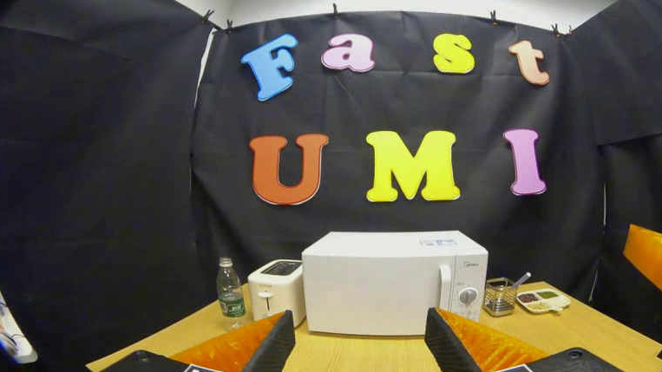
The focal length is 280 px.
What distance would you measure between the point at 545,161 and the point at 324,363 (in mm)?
1084

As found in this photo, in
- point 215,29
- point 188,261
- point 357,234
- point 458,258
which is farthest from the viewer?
point 215,29

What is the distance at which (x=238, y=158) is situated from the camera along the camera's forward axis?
1.050 m

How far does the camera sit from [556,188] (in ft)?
2.723

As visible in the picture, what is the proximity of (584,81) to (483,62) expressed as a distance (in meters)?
0.559

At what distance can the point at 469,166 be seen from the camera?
92.8cm

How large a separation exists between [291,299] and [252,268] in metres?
0.487

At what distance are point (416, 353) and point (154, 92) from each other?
1.233 m

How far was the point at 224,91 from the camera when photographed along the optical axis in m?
1.080

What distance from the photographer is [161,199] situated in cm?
88.6

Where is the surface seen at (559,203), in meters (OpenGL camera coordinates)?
(0.894, -0.074, -0.819)

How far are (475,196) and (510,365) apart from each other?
0.955 m

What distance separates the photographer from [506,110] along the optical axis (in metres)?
0.901

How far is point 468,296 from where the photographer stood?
0.489 m

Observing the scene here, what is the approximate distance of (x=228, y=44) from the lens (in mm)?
1109

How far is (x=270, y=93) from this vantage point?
1.067m

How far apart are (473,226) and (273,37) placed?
48.87 inches

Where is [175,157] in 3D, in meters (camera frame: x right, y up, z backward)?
(-0.605, 0.126, -0.948)

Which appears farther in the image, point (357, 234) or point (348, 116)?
point (348, 116)

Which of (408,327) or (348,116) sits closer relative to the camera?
(408,327)

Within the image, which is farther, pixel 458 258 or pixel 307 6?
pixel 307 6

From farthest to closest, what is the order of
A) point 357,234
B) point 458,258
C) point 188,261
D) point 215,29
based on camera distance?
point 215,29, point 188,261, point 357,234, point 458,258

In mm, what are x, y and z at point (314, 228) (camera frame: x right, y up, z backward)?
(-62, -176, -999)
